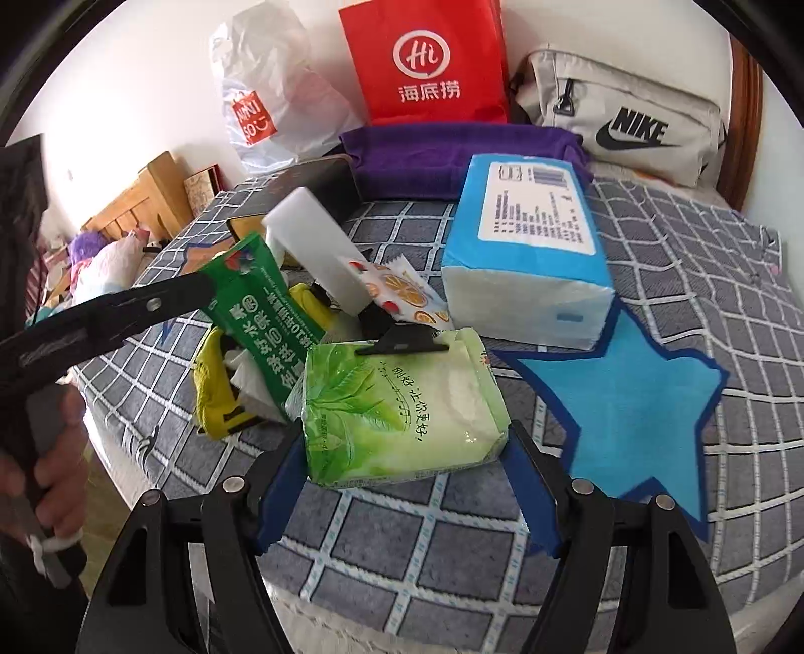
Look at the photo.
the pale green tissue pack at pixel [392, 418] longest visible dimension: 7.2 centimetres
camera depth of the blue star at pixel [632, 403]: 13.5 centimetres
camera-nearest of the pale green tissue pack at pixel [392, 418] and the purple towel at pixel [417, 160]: The pale green tissue pack
